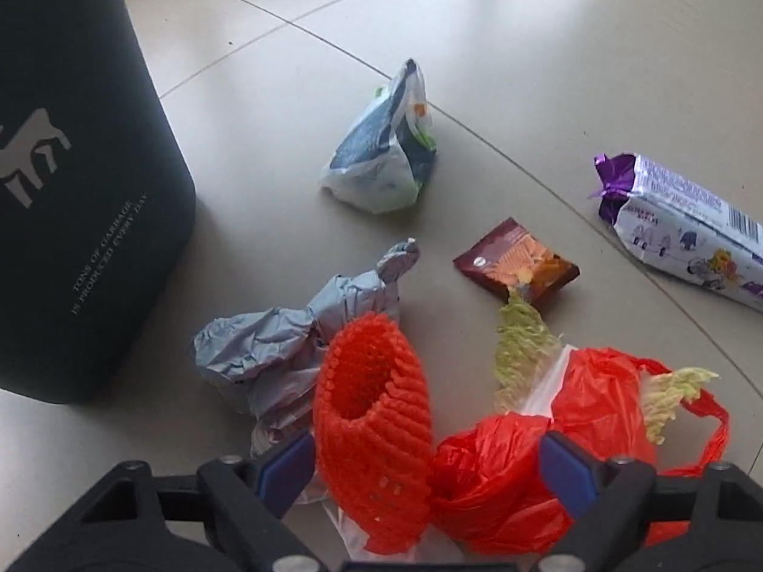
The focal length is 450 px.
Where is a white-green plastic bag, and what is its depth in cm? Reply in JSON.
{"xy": [387, 145], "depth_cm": 23.8}
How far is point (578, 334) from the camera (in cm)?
27.8
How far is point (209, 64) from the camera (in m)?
0.333
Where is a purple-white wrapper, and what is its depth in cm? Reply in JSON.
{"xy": [701, 230], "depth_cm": 26.7}
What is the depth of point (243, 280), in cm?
26.9
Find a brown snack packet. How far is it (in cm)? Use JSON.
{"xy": [517, 263], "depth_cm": 27.0}
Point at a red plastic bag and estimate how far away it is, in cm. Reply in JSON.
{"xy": [602, 403], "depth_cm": 19.3}
